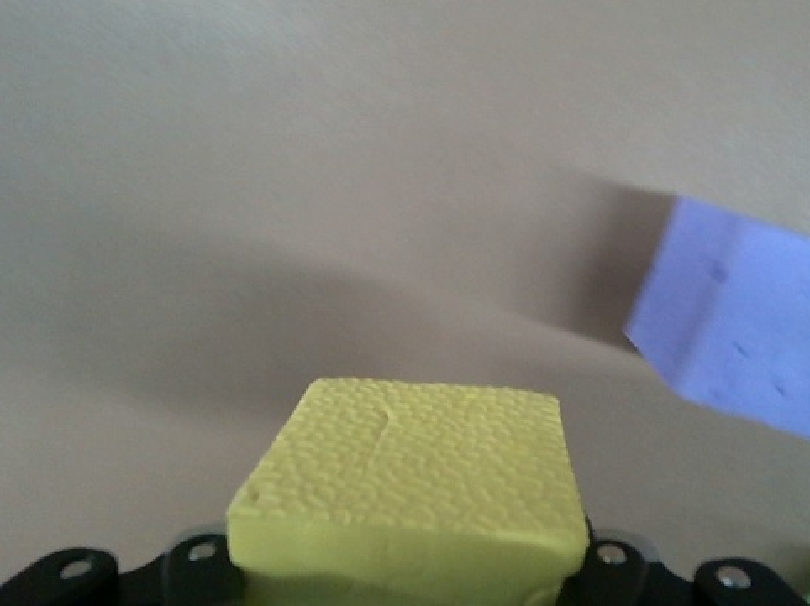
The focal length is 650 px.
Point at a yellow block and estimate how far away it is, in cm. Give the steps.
Location: (405, 524)
Edge pixels: (229, 521), (585, 521)
Size in the image = 585 - 229 = 356 px
Physical size ≈ 6.0 cm
Depth = focal length × physical size / size in the image = 650 × 6.0 / 356 = 11.0 cm
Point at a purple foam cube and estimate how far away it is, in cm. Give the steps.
Location: (768, 326)
Edge pixels: (738, 415), (802, 235)
Size in the image = √((802 - 738)² + (415 - 235)²) = 191 px
Physical size ≈ 5.9 cm
Depth = focal length × physical size / size in the image = 650 × 5.9 / 191 = 20.1 cm
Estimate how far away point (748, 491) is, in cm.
27.5
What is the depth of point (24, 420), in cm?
26.9
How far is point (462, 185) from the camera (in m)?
0.249
